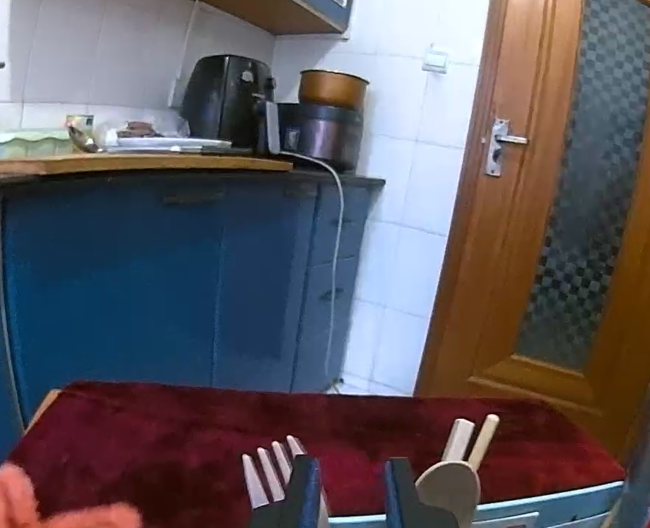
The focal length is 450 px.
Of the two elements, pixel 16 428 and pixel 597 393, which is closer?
pixel 16 428

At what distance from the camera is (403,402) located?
1.461 ft

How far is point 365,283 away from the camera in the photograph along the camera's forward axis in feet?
5.330

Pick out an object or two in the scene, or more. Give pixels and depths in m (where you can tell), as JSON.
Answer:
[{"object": "silver fork", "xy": [273, 471]}, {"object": "wooden spoon", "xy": [447, 492], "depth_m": 0.134}, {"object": "table", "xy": [132, 459], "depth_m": 0.298}]

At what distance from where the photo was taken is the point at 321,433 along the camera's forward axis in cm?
37.1

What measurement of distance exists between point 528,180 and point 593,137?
25.7cm

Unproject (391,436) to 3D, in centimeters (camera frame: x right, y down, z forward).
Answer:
(5.9, 15.3, 38.1)

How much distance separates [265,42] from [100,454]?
163.6 cm

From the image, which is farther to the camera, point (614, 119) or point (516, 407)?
point (614, 119)

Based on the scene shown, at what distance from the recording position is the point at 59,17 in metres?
0.858

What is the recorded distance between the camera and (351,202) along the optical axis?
4.658ft

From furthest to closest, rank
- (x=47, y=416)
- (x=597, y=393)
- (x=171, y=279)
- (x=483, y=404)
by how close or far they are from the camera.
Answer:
(x=597, y=393) → (x=171, y=279) → (x=483, y=404) → (x=47, y=416)

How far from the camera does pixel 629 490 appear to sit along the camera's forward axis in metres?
0.148

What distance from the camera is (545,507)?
0.551 feet

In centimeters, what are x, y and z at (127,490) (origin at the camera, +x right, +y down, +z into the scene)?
(-14.2, 15.0, 26.5)

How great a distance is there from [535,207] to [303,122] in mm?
742

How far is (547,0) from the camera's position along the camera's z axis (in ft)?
3.705

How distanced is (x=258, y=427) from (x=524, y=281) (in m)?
1.157
